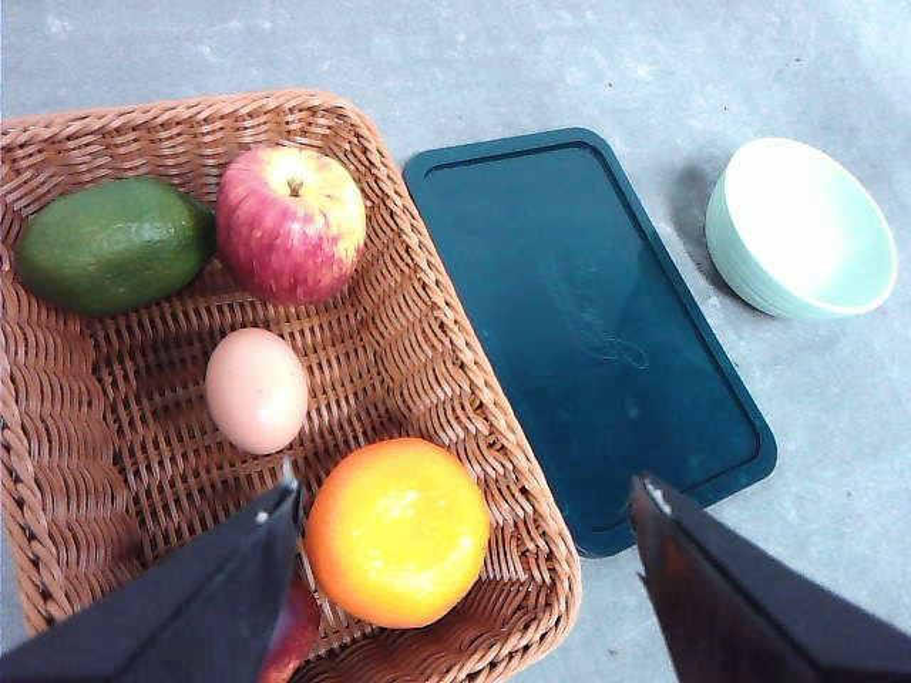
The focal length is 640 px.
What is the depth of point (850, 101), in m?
0.61
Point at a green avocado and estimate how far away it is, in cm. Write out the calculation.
Pixel: (111, 248)
Endpoints: (97, 185), (135, 307)
Apparent size = sqrt((135 - 97)^2 + (307 - 185)^2) = 128 px
Physical size: about 5.6 cm
Depth = focal length * physical size / apparent size = 640 * 5.6 / 128 = 28.0 cm
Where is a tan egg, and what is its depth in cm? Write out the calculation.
Pixel: (254, 373)
Endpoints: (256, 329), (256, 453)
Apparent size = 453 - 329 = 124 px
Physical size: about 5.7 cm
Depth = focal length * physical size / apparent size = 640 * 5.7 / 124 = 29.4 cm
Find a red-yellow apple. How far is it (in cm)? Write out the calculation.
Pixel: (289, 209)
Endpoints: (291, 147), (291, 303)
Apparent size = 303 - 147 = 156 px
Physical size: about 7.5 cm
Depth = focal length * physical size / apparent size = 640 * 7.5 / 156 = 30.8 cm
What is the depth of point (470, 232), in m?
0.41
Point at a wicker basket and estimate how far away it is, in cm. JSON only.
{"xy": [118, 468], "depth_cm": 29.1}
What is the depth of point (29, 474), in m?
0.23
